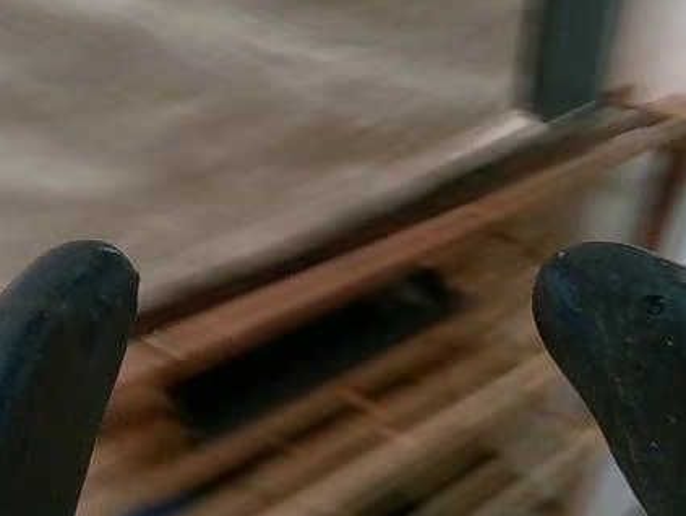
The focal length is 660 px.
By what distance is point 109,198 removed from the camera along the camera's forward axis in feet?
0.81

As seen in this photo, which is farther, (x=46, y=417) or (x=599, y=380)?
(x=599, y=380)

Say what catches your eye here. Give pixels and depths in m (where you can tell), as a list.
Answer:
- cloth [201, 36]: 0.238 m
- rack [415, 326]

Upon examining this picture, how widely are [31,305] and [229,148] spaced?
0.20 m

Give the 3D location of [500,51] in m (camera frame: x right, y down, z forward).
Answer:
(0.081, -0.107, 0.344)

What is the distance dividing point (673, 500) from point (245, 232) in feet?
0.75

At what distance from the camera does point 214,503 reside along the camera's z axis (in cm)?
45.6

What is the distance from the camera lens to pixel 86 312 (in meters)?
0.08

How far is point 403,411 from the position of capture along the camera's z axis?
1.748 feet

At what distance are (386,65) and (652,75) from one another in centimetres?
36.5

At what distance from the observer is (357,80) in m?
0.29

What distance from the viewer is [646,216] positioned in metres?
0.60

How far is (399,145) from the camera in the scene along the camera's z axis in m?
0.32

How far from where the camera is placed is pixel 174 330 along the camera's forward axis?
30.0cm

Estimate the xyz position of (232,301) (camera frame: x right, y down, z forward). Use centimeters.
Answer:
(-5.2, 2.0, 30.6)

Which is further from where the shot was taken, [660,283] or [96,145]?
[96,145]

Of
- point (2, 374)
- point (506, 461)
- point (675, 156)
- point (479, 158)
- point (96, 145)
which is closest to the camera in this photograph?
point (2, 374)

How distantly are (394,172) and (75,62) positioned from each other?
16.5 centimetres
